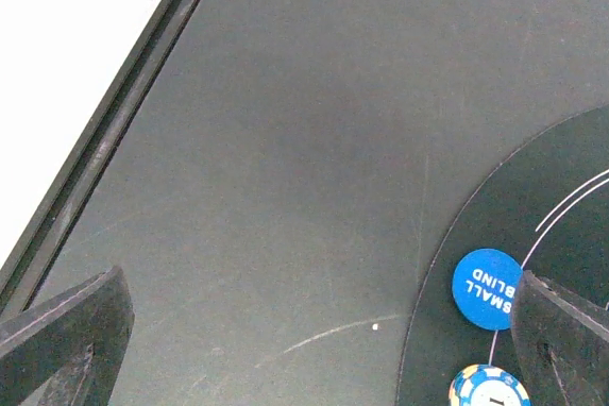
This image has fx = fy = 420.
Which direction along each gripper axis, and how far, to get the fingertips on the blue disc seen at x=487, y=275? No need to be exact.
0.10 meters to the right, 0.11 meters down, 0.13 meters forward
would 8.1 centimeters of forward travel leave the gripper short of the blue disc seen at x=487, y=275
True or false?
true
